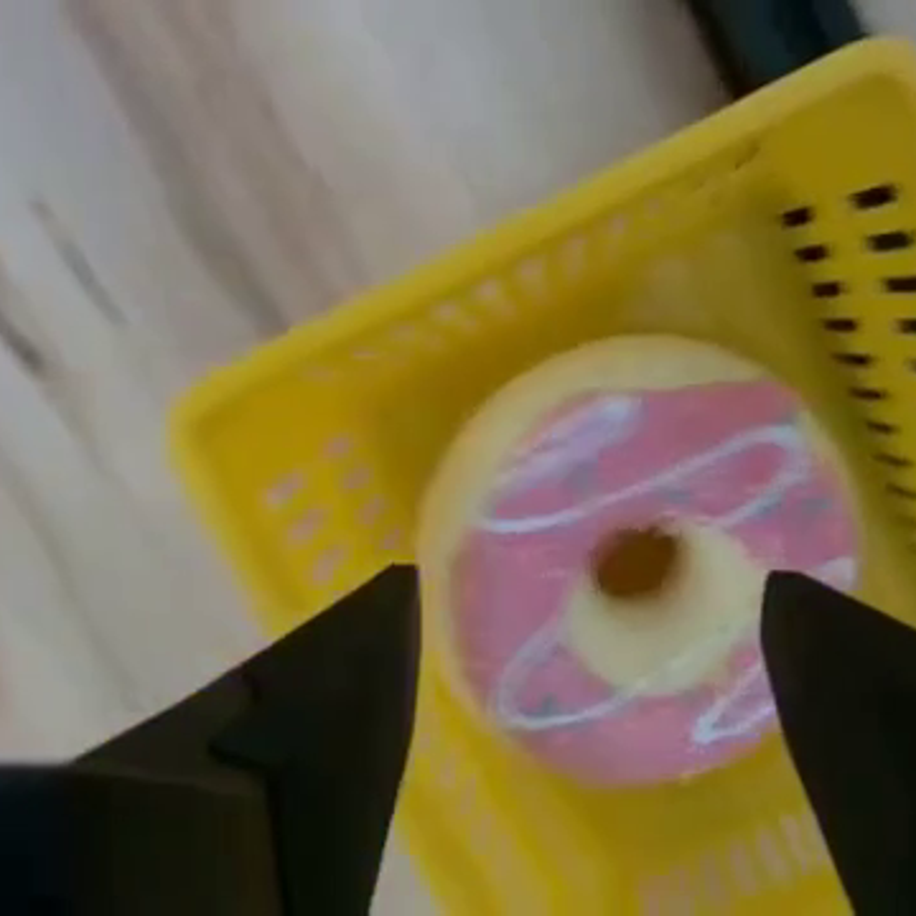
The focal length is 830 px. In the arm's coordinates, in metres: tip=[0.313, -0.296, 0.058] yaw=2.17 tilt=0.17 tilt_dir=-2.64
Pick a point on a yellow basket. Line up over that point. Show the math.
Yellow basket: pixel (784, 240)
Spot straight below the gripper: (577, 539)
Gap right in the image ≈ 0.041 m
Gap up in the image ≈ 0.052 m
Image right, in the arm's axes = (cos(yaw), sin(yaw)) = (cos(2.17), sin(2.17)) = (-0.564, 0.826)
Image up, in the arm's axes = (-sin(yaw), cos(yaw)) = (-0.826, -0.564)
Move = gap right × image right + gap up × image up = 0.041 × (-0.564, 0.826) + 0.052 × (-0.826, -0.564) = (-0.066, 0.005) m
Goal = tip + move = (0.313, -0.296) + (-0.066, 0.005) = (0.247, -0.291) m
Length of the move = √((-0.066)² + 0.005²) = 0.066 m
Already lined up (within 0.02 m)? 0.066 ≥ 0.02, so no
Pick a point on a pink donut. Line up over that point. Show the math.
Pink donut: pixel (700, 456)
Spot straight below the gripper: (577, 539)
Gap right in the image ≈ 0.022 m
Gap up in the image ≈ 0.014 m
Image right, in the arm's axes = (cos(yaw), sin(yaw)) = (cos(2.17), sin(2.17)) = (-0.564, 0.826)
Image up, in the arm's axes = (-sin(yaw), cos(yaw)) = (-0.826, -0.564)
Move = gap right × image right + gap up × image up = 0.022 × (-0.564, 0.826) + 0.014 × (-0.826, -0.564) = (-0.024, 0.010) m
Goal = tip + move = (0.313, -0.296) + (-0.024, 0.010) = (0.289, -0.286) m
Length of the move = √((-0.024)² + 0.010²) = 0.026 m
Already lined up (within 0.02 m)? 0.026 ≥ 0.02, so no
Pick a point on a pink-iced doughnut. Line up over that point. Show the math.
Pink-iced doughnut: pixel (645, 436)
Spot straight below the gripper: (577, 539)
Gap right in the image ≈ 0.012 m
Gap up in the image ≈ 0.017 m
Image right, in the arm's axes = (cos(yaw), sin(yaw)) = (cos(2.17), sin(2.17)) = (-0.564, 0.826)
Image up, in the arm's axes = (-sin(yaw), cos(yaw)) = (-0.826, -0.564)
Move = gap right × image right + gap up × image up = 0.012 × (-0.564, 0.826) + 0.017 × (-0.826, -0.564) = (-0.021, 0.000) m
Goal = tip + move = (0.313, -0.296) + (-0.021, 0.000) = (0.292, -0.296) m
Length of the move = √((-0.021)² + 0.000²) = 0.021 m
Already lined up (within 0.02 m)? 0.021 ≥ 0.02, so no
